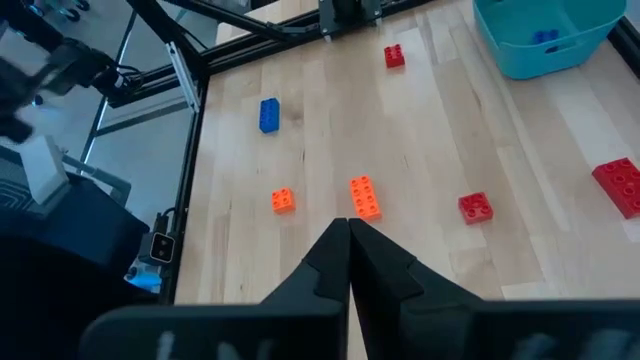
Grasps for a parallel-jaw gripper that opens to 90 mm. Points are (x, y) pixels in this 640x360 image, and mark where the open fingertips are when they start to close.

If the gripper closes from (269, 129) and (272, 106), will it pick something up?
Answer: No

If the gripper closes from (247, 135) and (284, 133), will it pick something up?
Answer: No

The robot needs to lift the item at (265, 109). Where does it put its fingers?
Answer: [[254, 114], [289, 110]]

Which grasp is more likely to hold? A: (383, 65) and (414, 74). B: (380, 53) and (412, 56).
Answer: B

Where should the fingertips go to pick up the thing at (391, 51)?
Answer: [[380, 62], [408, 54]]

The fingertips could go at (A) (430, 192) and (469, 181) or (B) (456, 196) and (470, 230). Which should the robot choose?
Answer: B

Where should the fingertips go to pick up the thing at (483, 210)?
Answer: [[453, 216], [496, 204]]

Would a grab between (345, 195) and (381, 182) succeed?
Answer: Yes

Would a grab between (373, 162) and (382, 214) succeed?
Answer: No

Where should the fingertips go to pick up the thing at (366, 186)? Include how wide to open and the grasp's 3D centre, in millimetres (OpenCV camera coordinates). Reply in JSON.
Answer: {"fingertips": [[348, 205], [382, 194]], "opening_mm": 53, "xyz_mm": [71, 30, 480]}

